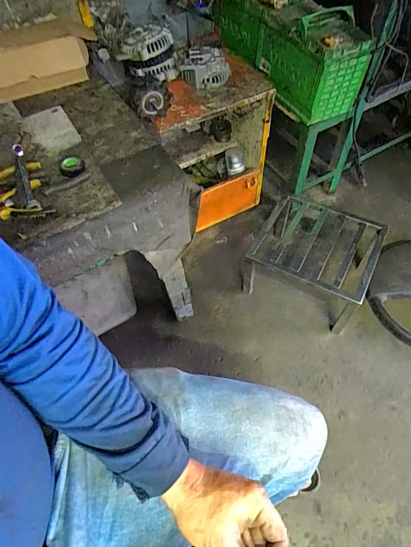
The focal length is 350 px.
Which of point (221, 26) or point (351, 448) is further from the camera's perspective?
point (221, 26)

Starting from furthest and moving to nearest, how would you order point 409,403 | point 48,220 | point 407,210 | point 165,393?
1. point 407,210
2. point 409,403
3. point 48,220
4. point 165,393

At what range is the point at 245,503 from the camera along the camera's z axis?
346 millimetres

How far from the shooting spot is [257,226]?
4.487 ft

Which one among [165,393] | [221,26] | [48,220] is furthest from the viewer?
[221,26]

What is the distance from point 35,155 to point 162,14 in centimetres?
78.4

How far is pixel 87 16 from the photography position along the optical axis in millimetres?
1072

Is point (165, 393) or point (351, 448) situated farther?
point (351, 448)

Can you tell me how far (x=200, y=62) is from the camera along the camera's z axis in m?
1.05

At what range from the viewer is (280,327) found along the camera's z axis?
3.705 ft

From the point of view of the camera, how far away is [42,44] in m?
1.00

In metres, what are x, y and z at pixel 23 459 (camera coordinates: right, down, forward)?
(-0.161, 0.165, 0.314)

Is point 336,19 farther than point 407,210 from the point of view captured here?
No

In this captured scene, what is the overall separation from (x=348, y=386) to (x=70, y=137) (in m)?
1.00

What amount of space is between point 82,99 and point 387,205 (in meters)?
1.19

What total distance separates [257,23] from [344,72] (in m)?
0.37

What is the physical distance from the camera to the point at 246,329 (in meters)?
1.13

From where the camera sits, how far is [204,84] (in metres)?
1.06

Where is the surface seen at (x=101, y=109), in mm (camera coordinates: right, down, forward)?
(-262, -412, 892)

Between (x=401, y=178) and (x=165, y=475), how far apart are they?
1.51 meters

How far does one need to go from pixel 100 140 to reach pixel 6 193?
0.25 meters

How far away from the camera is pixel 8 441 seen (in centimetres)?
30.8

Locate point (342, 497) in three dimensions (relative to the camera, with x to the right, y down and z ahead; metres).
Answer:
(0.339, 0.557, 0.879)
